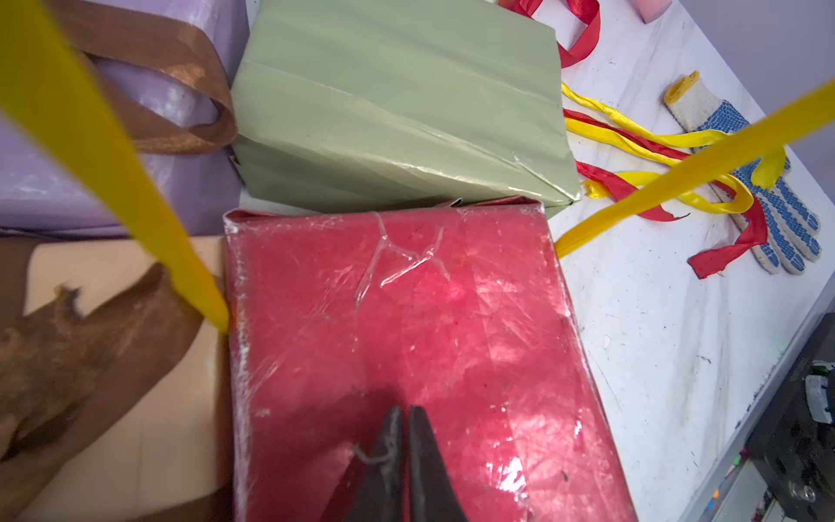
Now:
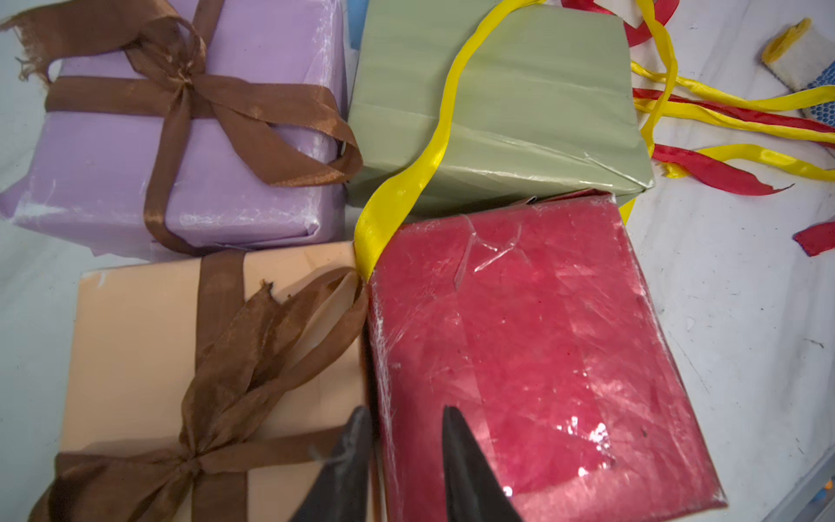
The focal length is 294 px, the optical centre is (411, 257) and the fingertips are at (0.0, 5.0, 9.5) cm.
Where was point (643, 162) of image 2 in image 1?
[572, 174]
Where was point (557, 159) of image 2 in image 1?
[486, 160]
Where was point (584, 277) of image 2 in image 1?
[506, 295]
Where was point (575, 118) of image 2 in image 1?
[507, 119]
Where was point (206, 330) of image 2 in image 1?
out of view
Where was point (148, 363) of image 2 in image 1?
out of view
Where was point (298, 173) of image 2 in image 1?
[131, 133]
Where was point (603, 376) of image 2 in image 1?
[524, 410]
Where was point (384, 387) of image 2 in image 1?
[240, 446]
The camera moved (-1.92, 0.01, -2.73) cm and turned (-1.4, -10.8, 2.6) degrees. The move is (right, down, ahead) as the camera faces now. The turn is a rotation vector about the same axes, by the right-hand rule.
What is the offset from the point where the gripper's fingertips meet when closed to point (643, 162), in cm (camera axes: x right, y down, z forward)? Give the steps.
In image 1: (572, 174)
Lens distortion: small, but non-square pixels can throw off triangulation
Depth by eye ≈ 16.3 cm
Right of the camera ≈ 13.0 cm
Down from the camera ≈ -4.9 cm
From the fingertips = (right, down, depth) - fingertips = (13.0, -4.9, 16.3) - (0.0, 5.0, 9.5) = (13.0, -9.9, 6.8) cm
Would closing now pinch that exact spot? no
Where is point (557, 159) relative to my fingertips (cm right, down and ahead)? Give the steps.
In image 1: (486, 160)
Lens distortion: small
Without the rotation = (486, 160) rotated by (1.4, 10.8, -2.6) degrees = (545, 140)
Shift in y = 140 - 159 = -19 px
Pixels from centre = 140 - 257 = -117 px
Depth = (focal length × move down - pixels from centre × move ahead) / shift = (294 × 0.01 - (-117) × (-2.73)) / (-19) = (2.94 - 319.41) / (-19) = -316.47 / (-19) = 16.7 cm
Right of the camera ≈ 8.3 cm
Down from the camera ≈ -5.2 cm
From the fingertips = (right, down, depth) - fingertips = (8.3, -5.2, 16.7) - (0.0, 5.0, 9.5) = (8.3, -10.2, 7.2) cm
Would closing now pinch that exact spot? no
